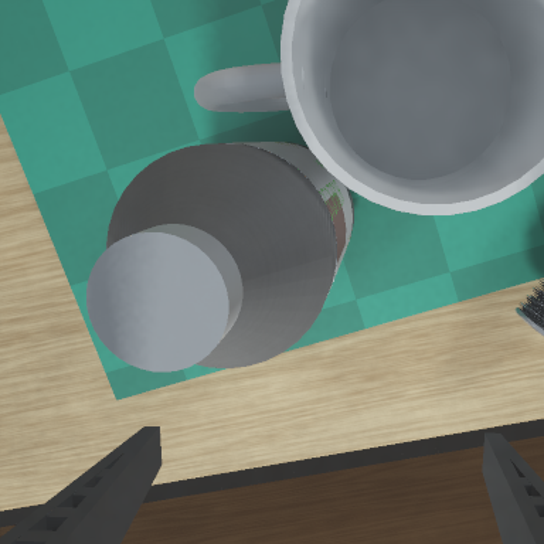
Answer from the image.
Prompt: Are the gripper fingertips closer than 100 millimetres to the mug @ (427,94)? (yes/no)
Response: No.

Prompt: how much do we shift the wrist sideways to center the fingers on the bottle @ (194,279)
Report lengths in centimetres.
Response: Left 2.4 centimetres.

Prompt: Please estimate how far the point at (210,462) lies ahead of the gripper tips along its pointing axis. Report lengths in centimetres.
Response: 14.0 centimetres.

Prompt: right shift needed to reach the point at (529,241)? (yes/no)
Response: Yes.

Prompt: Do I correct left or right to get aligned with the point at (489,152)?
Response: Right.

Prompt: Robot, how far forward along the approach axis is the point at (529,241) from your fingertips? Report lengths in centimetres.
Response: 13.5 centimetres.

